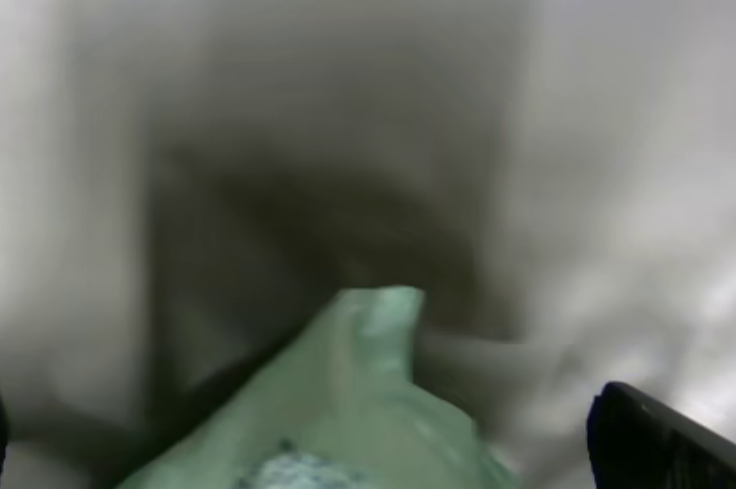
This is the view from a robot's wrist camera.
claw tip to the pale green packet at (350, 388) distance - 2.2 cm.
